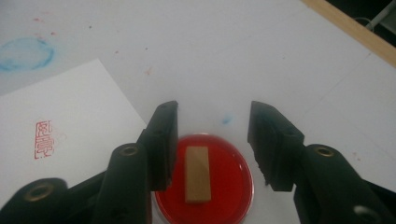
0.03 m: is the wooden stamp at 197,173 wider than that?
No
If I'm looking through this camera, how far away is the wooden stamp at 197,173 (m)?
Approximately 0.131 m
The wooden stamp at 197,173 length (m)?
Approximately 0.036 m
